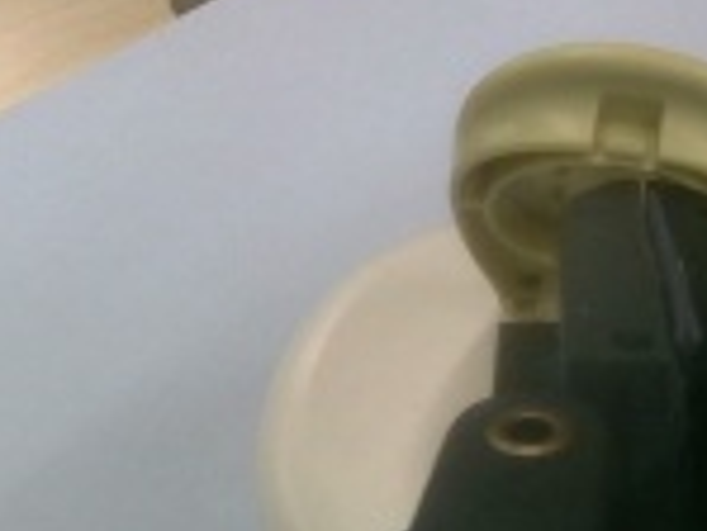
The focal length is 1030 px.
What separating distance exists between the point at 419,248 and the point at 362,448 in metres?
0.03

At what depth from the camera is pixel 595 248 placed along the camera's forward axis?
90 millimetres

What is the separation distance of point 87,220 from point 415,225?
93 millimetres

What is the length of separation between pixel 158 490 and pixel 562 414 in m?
0.20

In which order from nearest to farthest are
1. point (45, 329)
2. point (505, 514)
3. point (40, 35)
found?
point (505, 514)
point (45, 329)
point (40, 35)

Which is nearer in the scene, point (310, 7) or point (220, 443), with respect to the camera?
point (220, 443)

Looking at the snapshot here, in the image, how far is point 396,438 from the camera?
0.426 ft

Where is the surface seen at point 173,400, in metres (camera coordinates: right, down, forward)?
(-0.043, 0.033, 0.271)

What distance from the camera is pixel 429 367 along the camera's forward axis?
13.5 cm

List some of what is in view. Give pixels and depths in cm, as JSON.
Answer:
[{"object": "yellowish lid", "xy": [614, 144], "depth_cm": 9.8}]

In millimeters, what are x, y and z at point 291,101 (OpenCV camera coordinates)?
(-19, -53, 341)

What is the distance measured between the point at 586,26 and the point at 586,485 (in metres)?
0.32

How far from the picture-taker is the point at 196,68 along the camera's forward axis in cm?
35.1

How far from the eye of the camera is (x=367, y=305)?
5.67 inches

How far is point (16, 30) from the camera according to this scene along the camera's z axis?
399 millimetres

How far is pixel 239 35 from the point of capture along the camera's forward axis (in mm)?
362

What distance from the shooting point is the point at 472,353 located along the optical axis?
0.432ft

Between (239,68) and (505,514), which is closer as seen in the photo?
(505,514)
